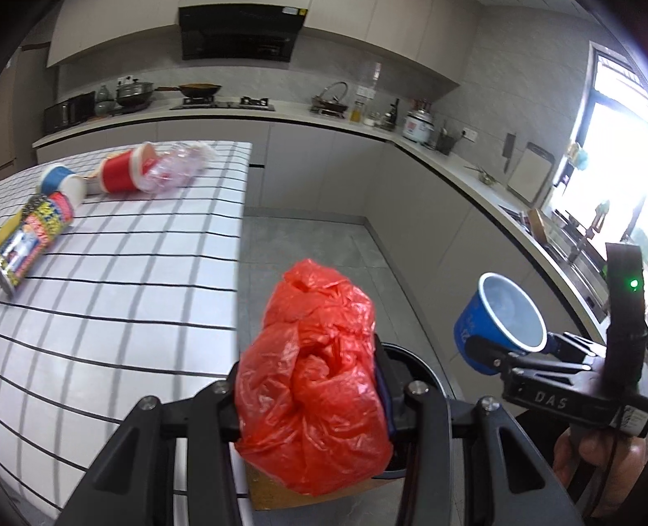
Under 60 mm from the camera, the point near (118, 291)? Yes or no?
No.

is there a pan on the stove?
Yes, on the back counter

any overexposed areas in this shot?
Yes, the window on the right is blown out

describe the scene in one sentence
A gripper holds a crumpled red plastic bag in a kitchen with grey cabinets, beside a table with a checked cloth and some cups, while a second gripper on the right holds a blue cup.

